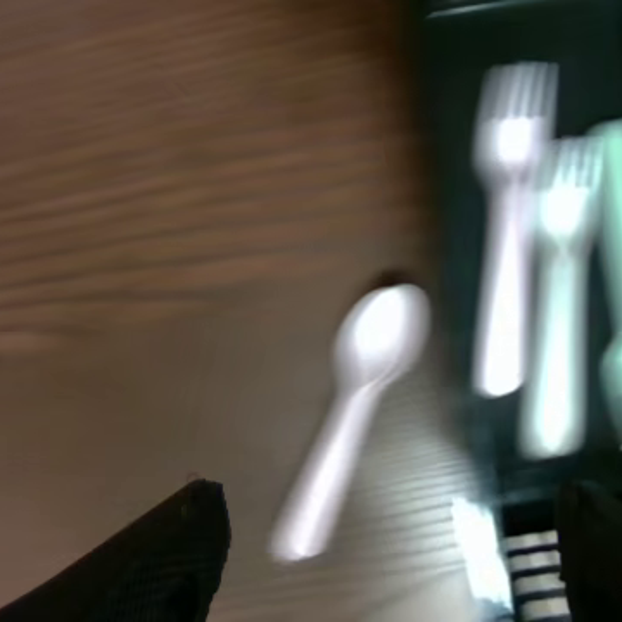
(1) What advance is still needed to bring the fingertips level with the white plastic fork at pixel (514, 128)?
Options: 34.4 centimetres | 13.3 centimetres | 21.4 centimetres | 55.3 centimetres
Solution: 21.4 centimetres
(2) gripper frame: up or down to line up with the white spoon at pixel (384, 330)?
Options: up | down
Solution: down
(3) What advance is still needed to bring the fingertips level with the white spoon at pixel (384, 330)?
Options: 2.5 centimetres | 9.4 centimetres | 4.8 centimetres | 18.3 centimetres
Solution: 18.3 centimetres
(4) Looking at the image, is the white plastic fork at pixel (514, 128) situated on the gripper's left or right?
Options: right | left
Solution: right
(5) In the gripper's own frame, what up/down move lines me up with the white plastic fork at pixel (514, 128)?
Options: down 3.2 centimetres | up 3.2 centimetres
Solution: up 3.2 centimetres
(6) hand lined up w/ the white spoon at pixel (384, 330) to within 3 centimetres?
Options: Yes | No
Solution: No
